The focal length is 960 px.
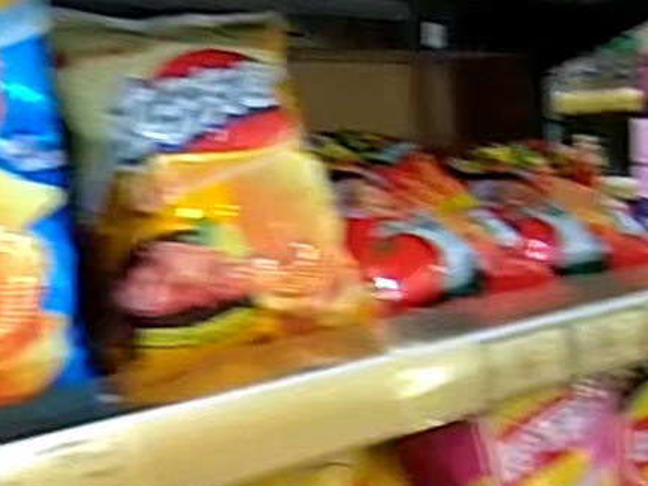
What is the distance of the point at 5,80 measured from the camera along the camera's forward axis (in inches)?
15.11

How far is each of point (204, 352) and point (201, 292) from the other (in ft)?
0.087

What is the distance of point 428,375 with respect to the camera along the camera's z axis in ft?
1.539

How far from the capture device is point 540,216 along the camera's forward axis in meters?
0.629

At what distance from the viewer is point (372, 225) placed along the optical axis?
547 millimetres

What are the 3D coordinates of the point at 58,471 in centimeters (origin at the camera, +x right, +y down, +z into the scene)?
(-9.7, 8.5, 37.2)

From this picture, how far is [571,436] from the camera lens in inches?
21.27

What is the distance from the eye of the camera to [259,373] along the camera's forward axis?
43.9cm

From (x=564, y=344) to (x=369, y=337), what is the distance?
11.9 cm

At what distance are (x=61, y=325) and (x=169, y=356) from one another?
54mm

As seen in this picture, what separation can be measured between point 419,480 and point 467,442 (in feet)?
0.114

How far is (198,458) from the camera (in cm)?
41.6

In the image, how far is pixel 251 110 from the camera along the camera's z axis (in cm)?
45.4

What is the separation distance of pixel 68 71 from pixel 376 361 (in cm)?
19.0

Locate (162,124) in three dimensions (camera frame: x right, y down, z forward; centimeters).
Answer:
(-6.9, -5.2, 43.5)

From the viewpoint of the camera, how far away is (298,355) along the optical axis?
44.4cm

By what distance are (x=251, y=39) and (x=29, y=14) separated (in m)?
0.123

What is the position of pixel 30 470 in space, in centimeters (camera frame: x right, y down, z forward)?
(-10.5, 8.3, 36.8)
